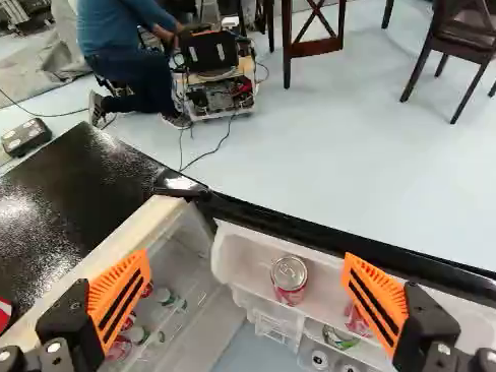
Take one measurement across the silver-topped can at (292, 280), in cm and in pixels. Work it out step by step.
True size ≈ 5.1 cm
Edge pixels: (271, 280), (306, 280)
Apparent size = 306 - 271 = 35 px
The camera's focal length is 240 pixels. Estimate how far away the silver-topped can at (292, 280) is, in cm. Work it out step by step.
Depth = focal length * true size / apparent size = 240 * 5.1 / 35 = 35.0 cm
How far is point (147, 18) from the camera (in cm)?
147.5
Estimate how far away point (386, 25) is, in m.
2.296
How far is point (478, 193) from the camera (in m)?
1.191
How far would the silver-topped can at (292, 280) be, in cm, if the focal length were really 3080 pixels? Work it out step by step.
Depth = focal length * true size / apparent size = 3080 * 5.1 / 35 = 448.8 cm
